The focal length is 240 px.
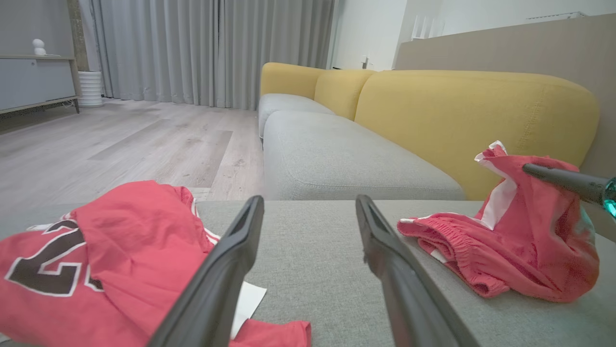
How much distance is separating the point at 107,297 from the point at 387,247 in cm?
21.4

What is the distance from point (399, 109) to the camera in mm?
1120

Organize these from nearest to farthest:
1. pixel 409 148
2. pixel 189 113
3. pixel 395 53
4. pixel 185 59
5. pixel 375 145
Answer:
pixel 375 145, pixel 409 148, pixel 395 53, pixel 189 113, pixel 185 59

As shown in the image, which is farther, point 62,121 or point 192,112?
point 192,112

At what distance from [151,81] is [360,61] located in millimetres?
2665

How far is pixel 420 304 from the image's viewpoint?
6.1 centimetres

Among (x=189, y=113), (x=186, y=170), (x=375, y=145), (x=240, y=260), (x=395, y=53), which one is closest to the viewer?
(x=240, y=260)

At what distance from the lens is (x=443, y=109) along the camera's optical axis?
85.3 centimetres

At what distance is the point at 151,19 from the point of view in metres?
2.749

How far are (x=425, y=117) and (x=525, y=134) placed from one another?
0.382 meters

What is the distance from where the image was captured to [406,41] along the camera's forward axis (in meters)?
1.656

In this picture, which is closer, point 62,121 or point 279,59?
point 62,121

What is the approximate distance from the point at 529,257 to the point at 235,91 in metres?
3.558

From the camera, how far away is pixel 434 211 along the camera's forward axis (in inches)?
16.55

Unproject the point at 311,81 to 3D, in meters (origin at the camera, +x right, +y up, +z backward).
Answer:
(0.039, 1.128, -2.570)

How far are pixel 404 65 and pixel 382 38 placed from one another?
1.440 feet

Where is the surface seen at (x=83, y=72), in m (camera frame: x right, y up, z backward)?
(-2.214, 1.101, -2.204)

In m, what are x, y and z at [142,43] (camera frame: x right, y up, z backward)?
(-2.048, 1.738, -2.814)

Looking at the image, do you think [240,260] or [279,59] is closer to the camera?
[240,260]

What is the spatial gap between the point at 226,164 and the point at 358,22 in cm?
198.6

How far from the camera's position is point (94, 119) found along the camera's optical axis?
198.1cm

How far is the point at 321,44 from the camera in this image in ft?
10.655

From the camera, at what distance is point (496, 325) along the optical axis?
0.210 m
